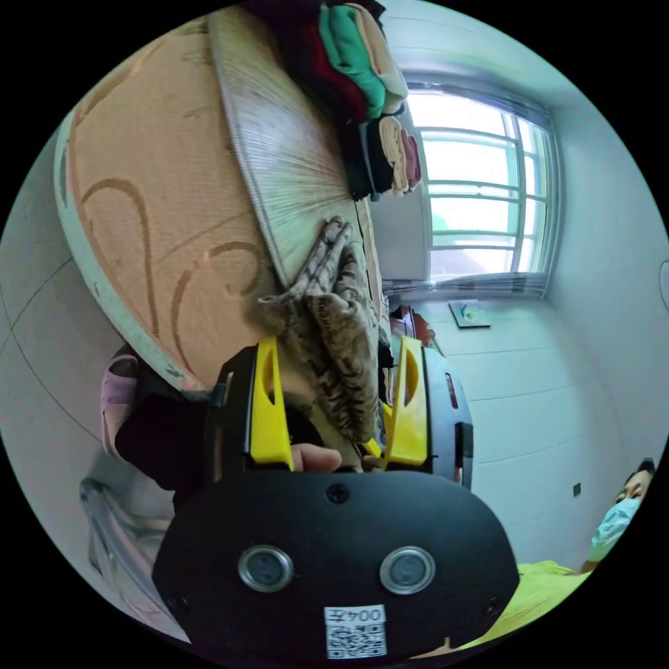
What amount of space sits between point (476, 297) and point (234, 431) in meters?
3.306

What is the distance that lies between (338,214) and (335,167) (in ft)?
0.602

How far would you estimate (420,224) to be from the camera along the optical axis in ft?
6.799

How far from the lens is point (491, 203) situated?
1.696 meters

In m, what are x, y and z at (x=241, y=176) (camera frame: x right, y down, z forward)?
(-0.081, -0.136, 0.116)

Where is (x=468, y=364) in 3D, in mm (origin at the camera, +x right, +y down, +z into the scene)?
(1426, 254, 1878)

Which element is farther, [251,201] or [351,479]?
[251,201]

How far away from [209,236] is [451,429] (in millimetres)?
180

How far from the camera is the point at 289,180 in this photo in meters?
0.194

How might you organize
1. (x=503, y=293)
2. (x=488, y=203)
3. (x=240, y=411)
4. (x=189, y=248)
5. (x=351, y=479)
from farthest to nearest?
(x=503, y=293)
(x=488, y=203)
(x=189, y=248)
(x=240, y=411)
(x=351, y=479)

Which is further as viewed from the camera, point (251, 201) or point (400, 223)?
point (400, 223)

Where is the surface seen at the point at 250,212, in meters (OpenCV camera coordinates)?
(-0.074, -0.107, 0.134)

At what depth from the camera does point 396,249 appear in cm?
236.5

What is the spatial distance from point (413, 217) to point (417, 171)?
1.842m

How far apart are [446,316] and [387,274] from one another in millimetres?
1015

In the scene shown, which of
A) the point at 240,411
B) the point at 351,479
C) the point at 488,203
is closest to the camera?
the point at 351,479

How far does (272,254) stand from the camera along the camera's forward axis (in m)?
0.165

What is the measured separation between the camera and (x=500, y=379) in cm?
162.7

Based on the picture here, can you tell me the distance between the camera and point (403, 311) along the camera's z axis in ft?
8.138

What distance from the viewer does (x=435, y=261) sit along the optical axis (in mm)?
2489

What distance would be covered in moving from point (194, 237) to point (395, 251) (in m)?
2.691

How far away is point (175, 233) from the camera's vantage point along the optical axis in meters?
0.090

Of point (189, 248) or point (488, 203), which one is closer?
point (189, 248)
